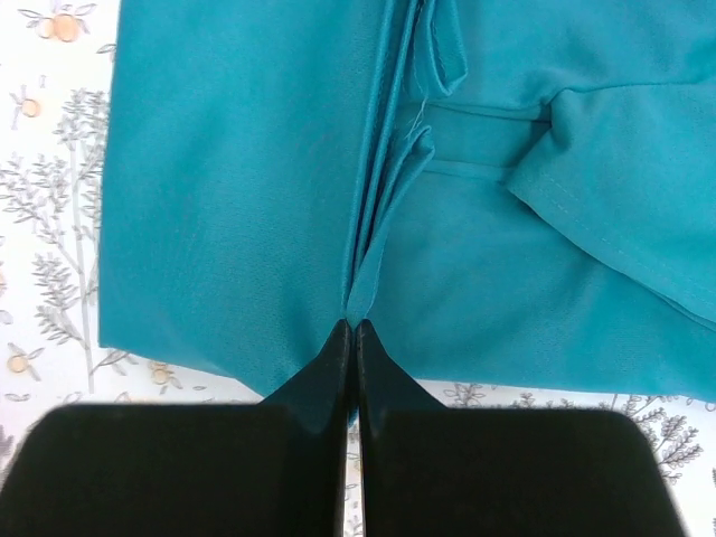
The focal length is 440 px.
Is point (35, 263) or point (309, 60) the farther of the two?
point (35, 263)

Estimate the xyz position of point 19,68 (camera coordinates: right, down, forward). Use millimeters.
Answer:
(-167, -101, 214)

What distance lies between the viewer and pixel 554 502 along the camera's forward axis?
29mm

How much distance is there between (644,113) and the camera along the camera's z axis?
7.68 inches

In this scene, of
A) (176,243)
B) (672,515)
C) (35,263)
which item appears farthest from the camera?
(35,263)

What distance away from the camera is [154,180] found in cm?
20.1

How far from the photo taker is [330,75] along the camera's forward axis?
0.180m

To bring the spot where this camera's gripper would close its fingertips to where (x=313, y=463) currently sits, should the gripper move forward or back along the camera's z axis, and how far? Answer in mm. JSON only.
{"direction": "back", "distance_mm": 101}

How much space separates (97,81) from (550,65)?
0.217 m

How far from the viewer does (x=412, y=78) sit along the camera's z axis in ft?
0.596

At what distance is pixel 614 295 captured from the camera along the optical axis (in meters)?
0.211

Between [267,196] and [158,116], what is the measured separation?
0.208ft

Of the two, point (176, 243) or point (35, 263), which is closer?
point (176, 243)

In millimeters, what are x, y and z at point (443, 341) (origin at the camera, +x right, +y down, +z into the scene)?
(42, 34, 216)

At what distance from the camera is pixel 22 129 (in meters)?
0.217

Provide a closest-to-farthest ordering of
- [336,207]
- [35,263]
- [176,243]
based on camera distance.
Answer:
[336,207]
[176,243]
[35,263]

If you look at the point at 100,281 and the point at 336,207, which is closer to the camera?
the point at 336,207

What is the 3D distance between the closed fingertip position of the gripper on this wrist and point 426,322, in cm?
7.5

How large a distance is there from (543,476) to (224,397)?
224 millimetres

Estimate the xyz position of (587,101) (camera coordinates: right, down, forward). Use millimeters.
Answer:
(102, -77, 194)

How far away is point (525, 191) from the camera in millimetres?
198

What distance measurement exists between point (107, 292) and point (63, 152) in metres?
0.075

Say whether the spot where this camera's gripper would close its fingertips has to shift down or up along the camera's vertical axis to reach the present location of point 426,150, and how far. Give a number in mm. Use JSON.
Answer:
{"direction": "up", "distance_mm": 71}

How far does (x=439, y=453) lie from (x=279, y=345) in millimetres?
169

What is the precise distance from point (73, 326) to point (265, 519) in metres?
0.243

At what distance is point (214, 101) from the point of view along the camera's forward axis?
0.195m

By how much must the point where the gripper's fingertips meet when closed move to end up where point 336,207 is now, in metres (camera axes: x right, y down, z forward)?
(-0.008, -0.046, 0.032)
